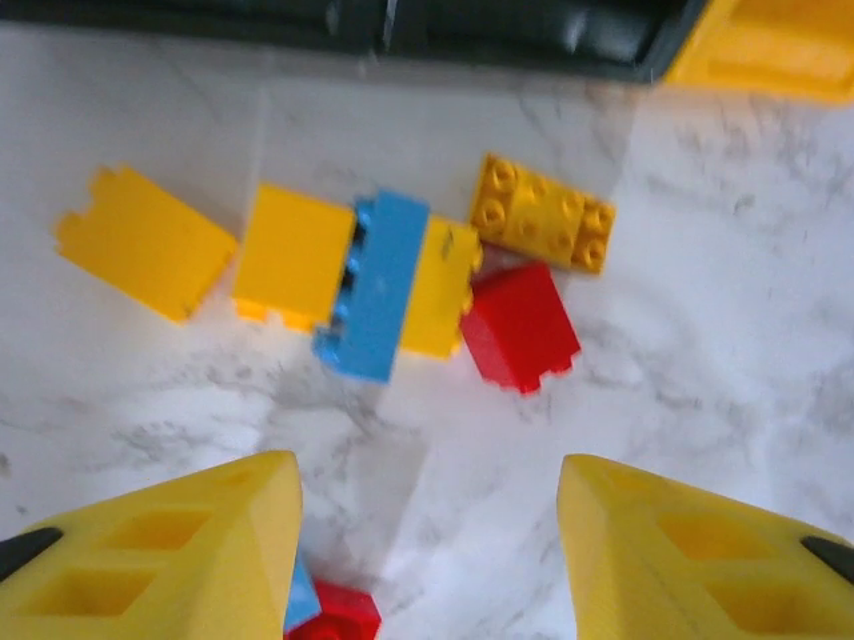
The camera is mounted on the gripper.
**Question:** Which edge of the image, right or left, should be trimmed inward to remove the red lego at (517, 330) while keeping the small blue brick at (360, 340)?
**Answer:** Right.

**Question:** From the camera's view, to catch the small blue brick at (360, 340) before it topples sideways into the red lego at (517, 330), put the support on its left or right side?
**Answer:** Right.

